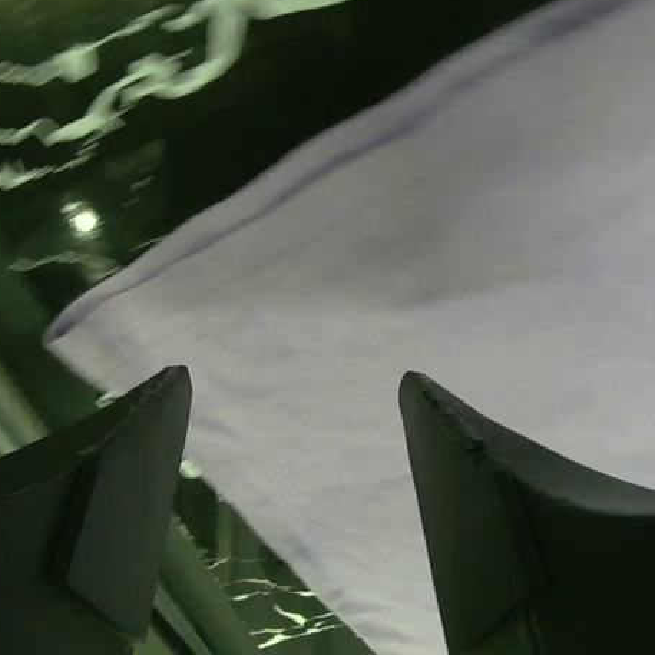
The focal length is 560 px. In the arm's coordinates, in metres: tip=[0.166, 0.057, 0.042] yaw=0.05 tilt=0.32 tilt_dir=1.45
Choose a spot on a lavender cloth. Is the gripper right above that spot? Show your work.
Lavender cloth: pixel (526, 231)
Where the gripper would land: (290, 317)
Offset right in the picture ≈ 0.071 m
Offset up in the picture ≈ 0.031 m
Picture right, in the arm's axes = (cos(yaw), sin(yaw)) = (cos(0.05), sin(0.05)) = (0.999, 0.050)
Picture up, in the arm's axes = (-sin(yaw), cos(yaw)) = (-0.050, 0.999)
Move = offset right * picture right + offset up * picture up = 0.071 * (0.999, 0.050) + 0.031 * (-0.050, 0.999) = (0.069, 0.035) m
New position = tip + move = (0.166, 0.057) + (0.069, 0.035) = (0.235, 0.092) m
Distance to move = sqrt(0.069^2 + 0.035^2) = 0.077 m
Lined up (within 0.02 m)? 0.077 >= 0.02, so no
